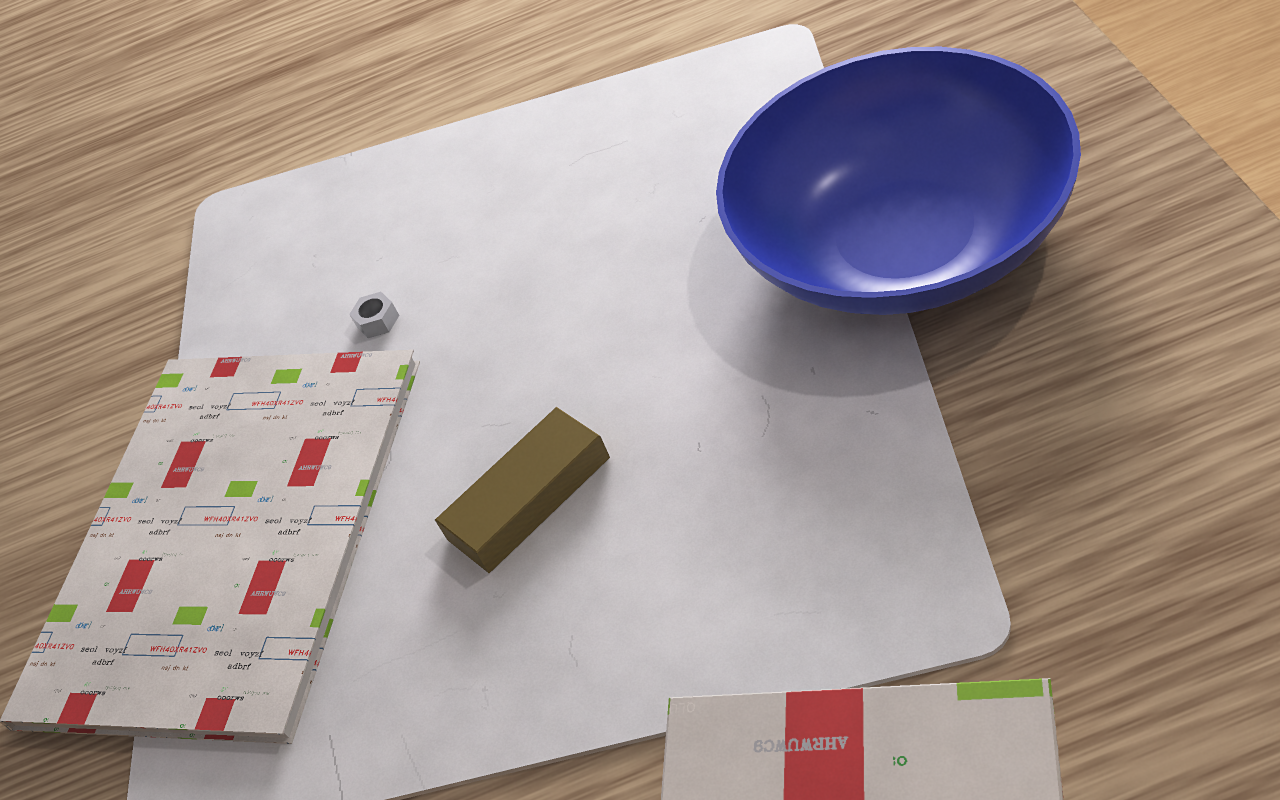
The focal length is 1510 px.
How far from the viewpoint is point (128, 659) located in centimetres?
63.5

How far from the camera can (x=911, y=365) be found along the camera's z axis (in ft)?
2.096

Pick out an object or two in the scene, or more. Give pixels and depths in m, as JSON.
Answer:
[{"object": "block", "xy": [522, 489], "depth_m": 0.629}, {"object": "bowl", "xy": [899, 179], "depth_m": 0.706}]

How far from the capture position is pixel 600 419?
66.5cm

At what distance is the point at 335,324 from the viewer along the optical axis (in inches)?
29.52

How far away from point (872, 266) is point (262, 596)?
0.993 ft

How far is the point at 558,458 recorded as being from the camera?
0.635m

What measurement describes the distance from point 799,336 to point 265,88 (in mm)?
412

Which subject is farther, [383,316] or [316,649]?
[383,316]

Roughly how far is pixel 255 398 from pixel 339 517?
0.315 ft

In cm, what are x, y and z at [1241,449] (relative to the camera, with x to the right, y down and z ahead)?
(23.0, 1.9, 57.5)

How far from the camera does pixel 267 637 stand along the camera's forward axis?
2.046 feet

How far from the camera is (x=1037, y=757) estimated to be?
43.3 cm

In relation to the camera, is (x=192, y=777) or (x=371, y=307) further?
(x=371, y=307)

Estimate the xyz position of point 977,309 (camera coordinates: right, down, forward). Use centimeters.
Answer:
(14.6, -3.9, 65.3)

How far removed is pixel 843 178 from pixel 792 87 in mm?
49

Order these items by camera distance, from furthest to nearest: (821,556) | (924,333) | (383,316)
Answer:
(383,316) > (924,333) > (821,556)

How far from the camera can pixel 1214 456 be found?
57.6 cm
